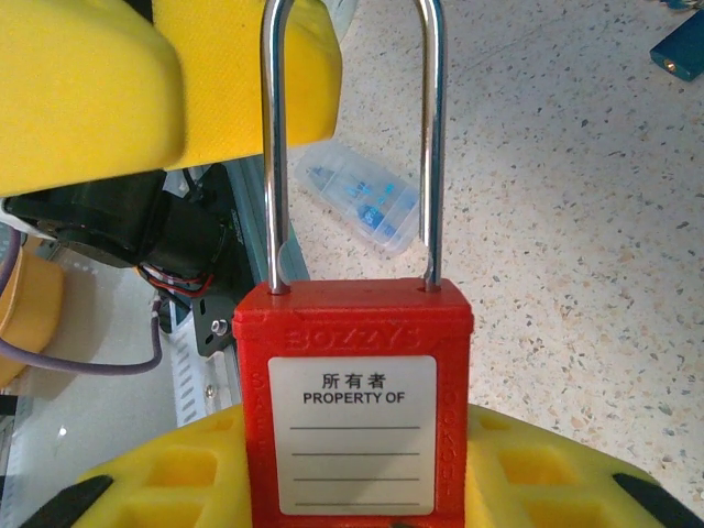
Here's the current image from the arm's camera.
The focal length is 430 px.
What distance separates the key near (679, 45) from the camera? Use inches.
7.7 inches
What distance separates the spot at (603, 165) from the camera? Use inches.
8.3 inches
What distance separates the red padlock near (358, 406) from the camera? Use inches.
2.7 inches
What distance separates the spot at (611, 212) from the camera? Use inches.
7.9 inches
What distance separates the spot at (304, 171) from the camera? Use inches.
13.2 inches
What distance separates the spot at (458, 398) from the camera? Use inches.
2.7 inches
